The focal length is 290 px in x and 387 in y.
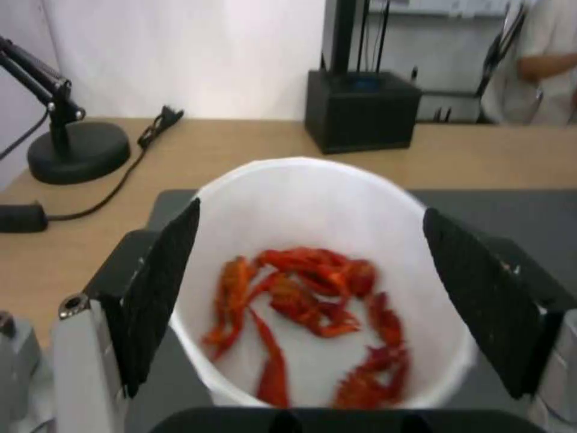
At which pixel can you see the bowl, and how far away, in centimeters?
(313,240), 33.8 centimeters

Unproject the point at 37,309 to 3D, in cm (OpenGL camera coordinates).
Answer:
(-25.6, -7.2, -29.6)

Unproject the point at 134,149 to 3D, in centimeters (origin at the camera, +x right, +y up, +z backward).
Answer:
(-28.9, 9.5, -54.9)

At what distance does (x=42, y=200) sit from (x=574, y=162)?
3.357 feet

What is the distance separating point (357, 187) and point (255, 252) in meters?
0.12

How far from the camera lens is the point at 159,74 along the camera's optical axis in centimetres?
62.3

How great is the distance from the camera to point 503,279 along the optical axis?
0.277 feet

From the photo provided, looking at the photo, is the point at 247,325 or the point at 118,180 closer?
the point at 247,325

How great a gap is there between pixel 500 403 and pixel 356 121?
404mm

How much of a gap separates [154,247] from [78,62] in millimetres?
677

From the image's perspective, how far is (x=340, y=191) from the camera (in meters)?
0.33

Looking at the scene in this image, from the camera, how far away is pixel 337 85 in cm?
56.3

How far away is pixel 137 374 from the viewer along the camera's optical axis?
0.09m

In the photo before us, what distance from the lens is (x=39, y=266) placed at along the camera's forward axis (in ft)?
1.10

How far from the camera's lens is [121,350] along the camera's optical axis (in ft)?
0.27

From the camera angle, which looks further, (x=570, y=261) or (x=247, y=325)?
(x=570, y=261)

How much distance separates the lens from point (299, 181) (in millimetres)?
332

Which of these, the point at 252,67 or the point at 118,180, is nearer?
the point at 118,180
